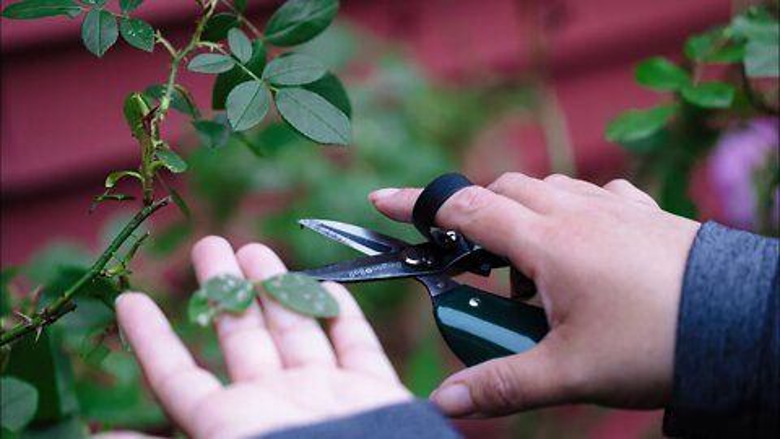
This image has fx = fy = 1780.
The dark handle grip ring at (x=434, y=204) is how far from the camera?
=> 76.3 cm
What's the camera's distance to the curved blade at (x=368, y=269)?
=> 76.9 cm
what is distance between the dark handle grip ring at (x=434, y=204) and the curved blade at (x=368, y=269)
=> 4.1 cm
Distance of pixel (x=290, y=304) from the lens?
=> 70.3 cm
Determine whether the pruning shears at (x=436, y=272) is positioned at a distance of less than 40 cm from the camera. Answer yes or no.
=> no
